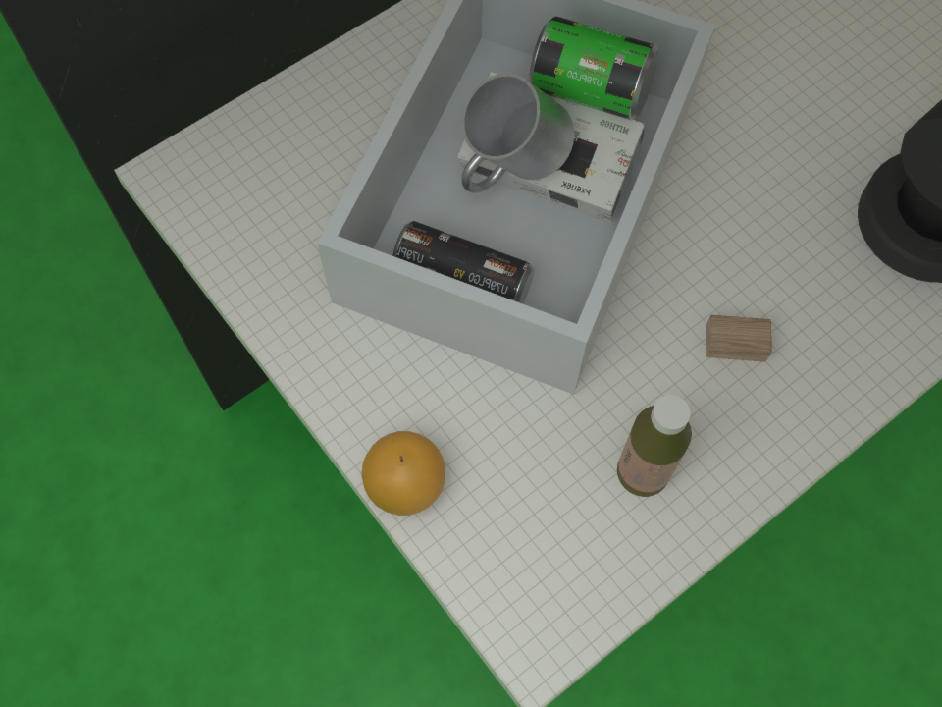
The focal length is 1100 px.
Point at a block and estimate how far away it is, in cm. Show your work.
Pixel: (739, 338)
Edge pixels: (707, 336), (770, 340)
Apparent size = sqrt((770 - 707)^2 + (340 - 336)^2) = 63 px
Real size: about 6.2 cm
Depth = focal length * real size / apparent size = 1100 * 6.2 / 63 = 108.3 cm
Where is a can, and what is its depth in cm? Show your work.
Pixel: (594, 67)
Edge pixels: (534, 50), (650, 84)
Apparent size = sqrt((650 - 534)^2 + (84 - 50)^2) = 121 px
Real size: about 11.6 cm
Depth = focal length * real size / apparent size = 1100 * 11.6 / 121 = 105.5 cm
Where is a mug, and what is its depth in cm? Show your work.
Pixel: (508, 125)
Edge pixels: (463, 133), (573, 133)
Apparent size = 573 - 463 = 110 px
Real size: about 10.6 cm
Depth = focal length * real size / apparent size = 1100 * 10.6 / 110 = 106.0 cm
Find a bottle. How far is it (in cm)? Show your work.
Pixel: (654, 446)
Edge pixels: (630, 432), (681, 458)
Apparent size = sqrt((681 - 630)^2 + (458 - 432)^2) = 57 px
Real size: about 4.8 cm
Depth = focal length * real size / apparent size = 1100 * 4.8 / 57 = 92.6 cm
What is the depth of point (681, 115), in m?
1.104
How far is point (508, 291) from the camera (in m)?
1.056
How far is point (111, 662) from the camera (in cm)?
184.0
